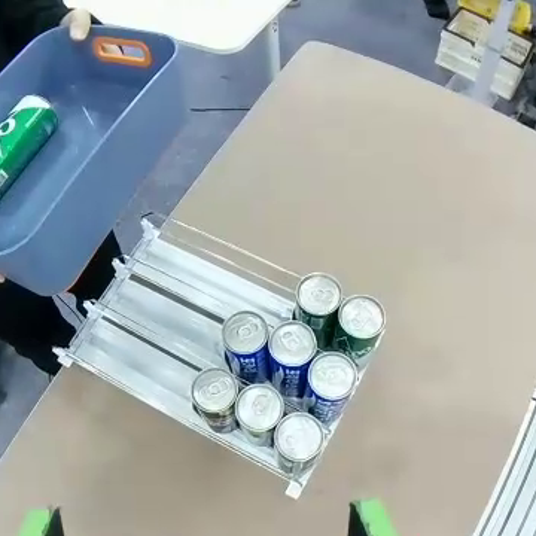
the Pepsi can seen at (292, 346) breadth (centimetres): 4.1
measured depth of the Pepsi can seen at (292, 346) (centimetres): 56.3
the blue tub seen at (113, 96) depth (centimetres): 56.0
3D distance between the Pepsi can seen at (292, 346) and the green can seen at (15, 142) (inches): 14.2
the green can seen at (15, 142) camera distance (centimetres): 50.2
